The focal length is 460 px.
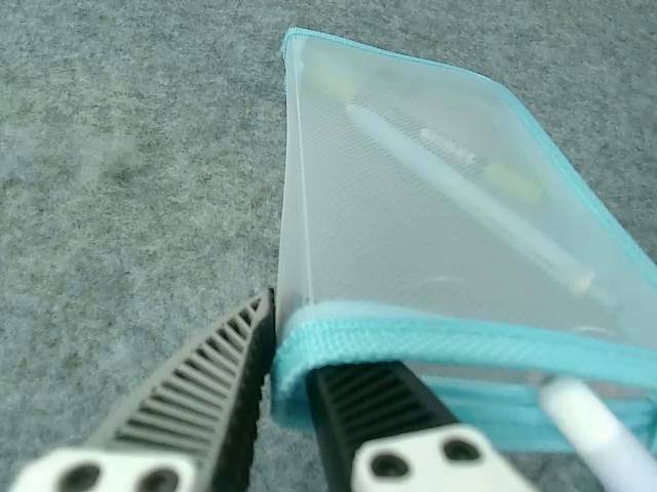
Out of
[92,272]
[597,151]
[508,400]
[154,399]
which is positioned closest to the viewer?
[154,399]

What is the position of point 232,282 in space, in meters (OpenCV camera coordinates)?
(-0.040, 0.013, 0.194)

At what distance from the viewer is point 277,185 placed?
0.213 meters

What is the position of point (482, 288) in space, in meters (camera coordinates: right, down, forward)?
(0.065, 0.016, 0.194)

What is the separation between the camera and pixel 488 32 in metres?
0.259

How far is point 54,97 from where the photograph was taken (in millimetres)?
220

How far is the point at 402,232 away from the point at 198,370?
0.417 feet

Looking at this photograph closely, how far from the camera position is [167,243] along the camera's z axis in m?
0.198

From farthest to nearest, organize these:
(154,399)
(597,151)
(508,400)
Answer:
(597,151)
(508,400)
(154,399)

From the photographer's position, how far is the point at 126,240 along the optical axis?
7.77 inches

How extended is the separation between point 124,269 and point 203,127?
77 mm

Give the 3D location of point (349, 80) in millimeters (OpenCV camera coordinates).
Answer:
(12, -90, 244)

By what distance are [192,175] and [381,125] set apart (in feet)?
0.314

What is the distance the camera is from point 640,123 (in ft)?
0.800

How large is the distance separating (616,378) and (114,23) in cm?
26.6

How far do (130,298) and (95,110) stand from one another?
96 millimetres

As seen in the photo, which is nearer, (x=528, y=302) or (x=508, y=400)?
(x=508, y=400)

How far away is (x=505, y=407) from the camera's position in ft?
0.417

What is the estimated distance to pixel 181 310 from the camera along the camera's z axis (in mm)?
188

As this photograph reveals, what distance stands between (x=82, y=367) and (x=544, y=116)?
0.243 metres

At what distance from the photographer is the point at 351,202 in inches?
7.78

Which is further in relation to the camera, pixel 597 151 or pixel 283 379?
pixel 597 151

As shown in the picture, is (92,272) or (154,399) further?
(92,272)
